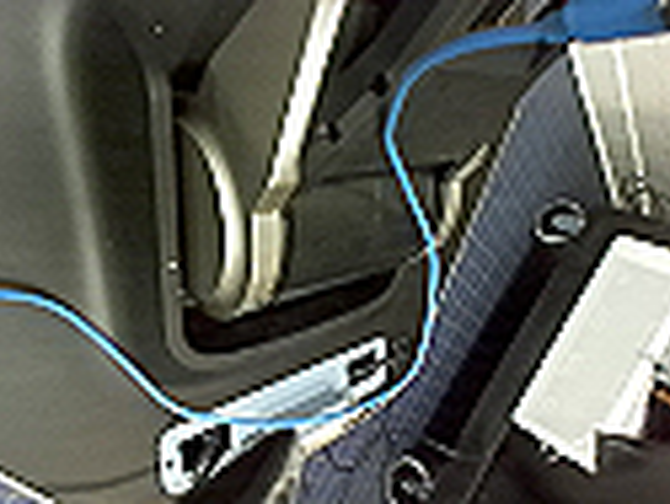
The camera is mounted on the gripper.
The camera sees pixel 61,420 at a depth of 286 millimeters.
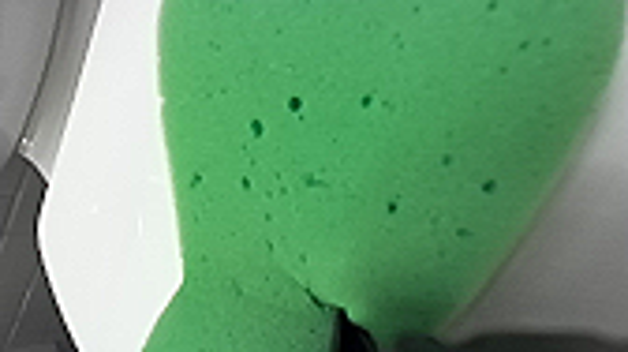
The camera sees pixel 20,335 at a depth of 728 millimeters.
